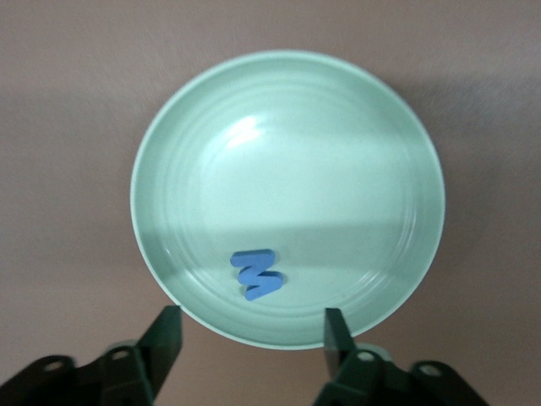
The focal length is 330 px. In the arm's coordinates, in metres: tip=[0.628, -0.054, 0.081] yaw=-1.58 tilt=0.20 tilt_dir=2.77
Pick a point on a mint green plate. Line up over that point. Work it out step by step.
Mint green plate: pixel (286, 152)
Where the gripper would land: (266, 261)
Error right in the image ≈ 0.014 m
Error up in the image ≈ 0.079 m
Image right, in the arm's axes = (cos(yaw), sin(yaw)) = (cos(-1.58), sin(-1.58)) = (-0.009, -1.000)
Image up, in the arm's axes = (-sin(yaw), cos(yaw)) = (1.000, -0.009)
Move = error right × image right + error up × image up = 0.014 × (-0.009, -1.000) + 0.079 × (1.000, -0.009) = (0.079, -0.015) m
Goal = tip + move = (0.628, -0.054) + (0.079, -0.015) = (0.707, -0.069) m
Distance to move = √(0.079² + (-0.015)²) = 0.080 m
Lined up before moving (within 0.02 m)? 0.080 ≥ 0.02, so no
